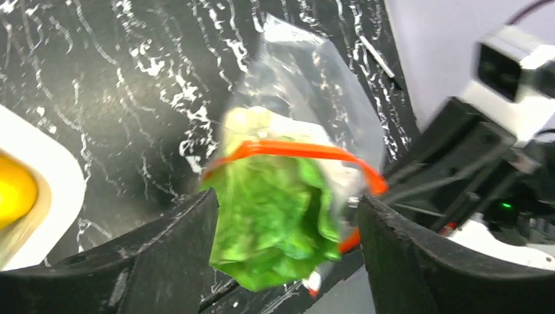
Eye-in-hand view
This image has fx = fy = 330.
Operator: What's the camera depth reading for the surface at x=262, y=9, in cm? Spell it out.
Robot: fifty-two centimetres
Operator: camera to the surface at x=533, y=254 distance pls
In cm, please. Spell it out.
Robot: forty-six centimetres
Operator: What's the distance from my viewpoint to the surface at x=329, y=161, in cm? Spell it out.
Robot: twenty-four centimetres
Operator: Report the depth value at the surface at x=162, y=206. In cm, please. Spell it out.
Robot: forty-three centimetres
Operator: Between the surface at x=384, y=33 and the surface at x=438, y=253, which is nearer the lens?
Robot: the surface at x=438, y=253
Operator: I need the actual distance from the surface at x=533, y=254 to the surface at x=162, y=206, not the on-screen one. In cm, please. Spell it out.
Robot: fifty-two centimetres
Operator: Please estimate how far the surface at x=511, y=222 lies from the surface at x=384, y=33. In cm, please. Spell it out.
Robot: fifty centimetres
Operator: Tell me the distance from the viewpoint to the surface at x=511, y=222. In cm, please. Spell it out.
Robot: thirty-two centimetres
